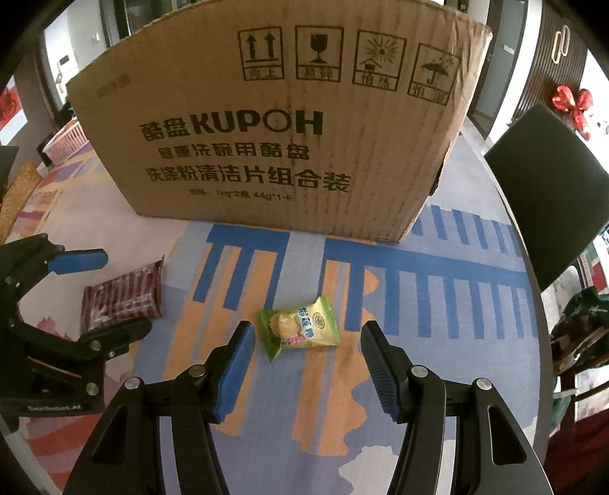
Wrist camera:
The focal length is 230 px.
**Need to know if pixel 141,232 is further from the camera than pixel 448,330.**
yes

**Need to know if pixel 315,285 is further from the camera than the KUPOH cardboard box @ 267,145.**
yes

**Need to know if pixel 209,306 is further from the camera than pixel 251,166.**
yes

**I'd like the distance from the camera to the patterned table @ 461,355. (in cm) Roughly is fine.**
12

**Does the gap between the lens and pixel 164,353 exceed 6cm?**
yes

